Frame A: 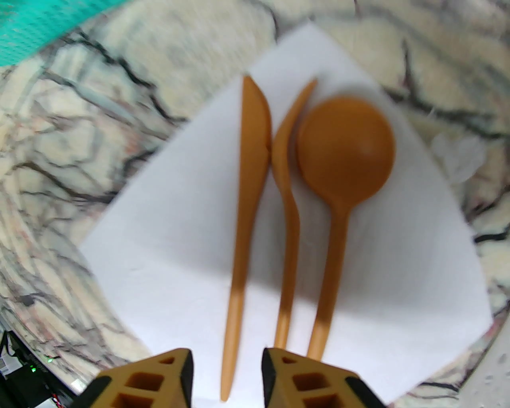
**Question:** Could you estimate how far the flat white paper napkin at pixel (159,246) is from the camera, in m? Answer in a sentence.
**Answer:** The distance between the lens and the flat white paper napkin at pixel (159,246) is 0.141 m.

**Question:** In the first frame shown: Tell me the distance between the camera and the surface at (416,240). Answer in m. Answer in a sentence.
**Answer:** From where the picture was taken, the surface at (416,240) is about 0.097 m away.

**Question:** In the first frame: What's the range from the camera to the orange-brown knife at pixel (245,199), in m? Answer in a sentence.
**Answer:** Seen from the camera, the orange-brown knife at pixel (245,199) lies at a depth of 0.120 m.

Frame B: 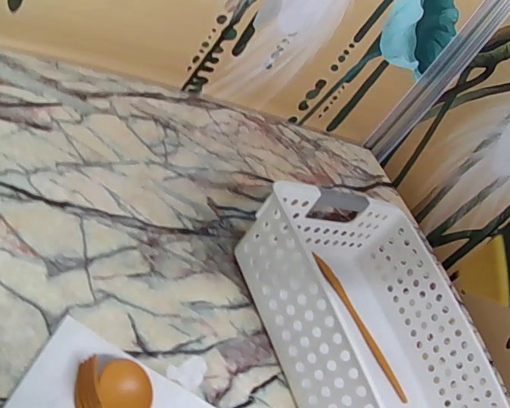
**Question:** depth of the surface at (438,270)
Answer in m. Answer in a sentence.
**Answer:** In this image, the depth of the surface at (438,270) is roughly 0.519 m.

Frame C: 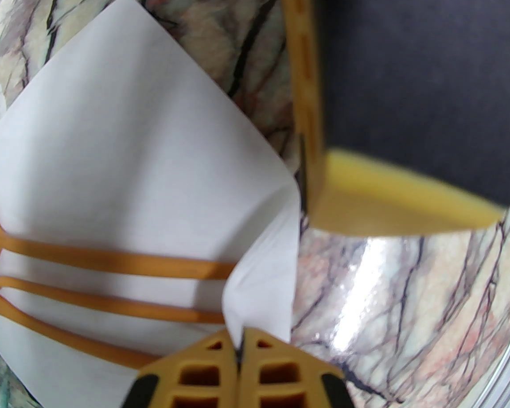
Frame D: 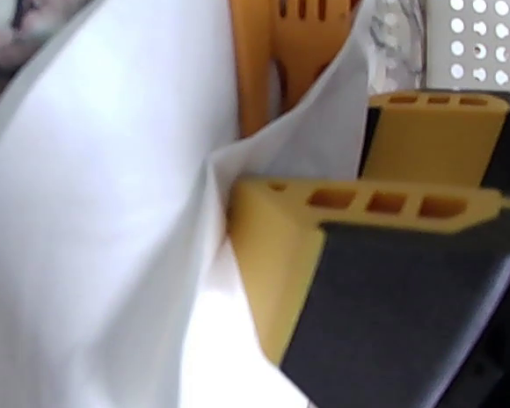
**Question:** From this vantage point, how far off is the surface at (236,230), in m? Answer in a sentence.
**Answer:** Looking through the camera, the surface at (236,230) is about 0.132 m away.

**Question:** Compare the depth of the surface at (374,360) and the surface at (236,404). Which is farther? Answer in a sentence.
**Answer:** Between the surface at (236,404) and the surface at (374,360), the one that lies farther from the camera is the surface at (236,404).

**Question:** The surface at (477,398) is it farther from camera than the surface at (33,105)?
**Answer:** yes

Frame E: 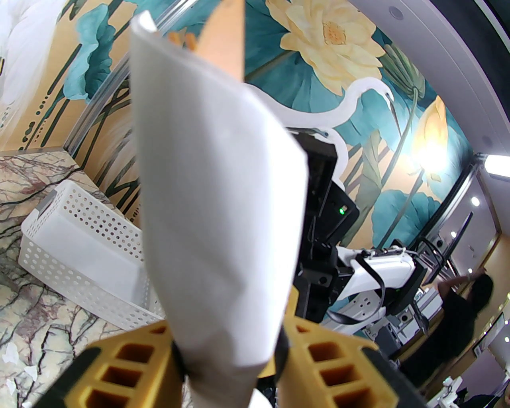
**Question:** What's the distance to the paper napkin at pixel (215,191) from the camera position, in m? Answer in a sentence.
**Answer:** The paper napkin at pixel (215,191) has a depth from the camera of 0.051 m.

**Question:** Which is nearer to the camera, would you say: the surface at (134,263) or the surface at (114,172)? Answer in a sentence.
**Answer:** Depth-wise, of the surface at (134,263) and the surface at (114,172), the nearer is the surface at (134,263).

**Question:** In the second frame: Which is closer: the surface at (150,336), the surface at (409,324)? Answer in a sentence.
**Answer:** Checking the surface at (150,336) against the surface at (409,324), the one with less depth is the surface at (150,336).

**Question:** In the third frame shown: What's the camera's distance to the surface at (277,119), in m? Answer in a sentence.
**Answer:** Relative to the camera, the surface at (277,119) sits at a depth of 0.103 m.

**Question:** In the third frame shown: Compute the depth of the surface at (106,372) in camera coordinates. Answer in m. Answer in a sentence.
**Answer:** The estimated depth of the surface at (106,372) from the camera is 0.107 m.

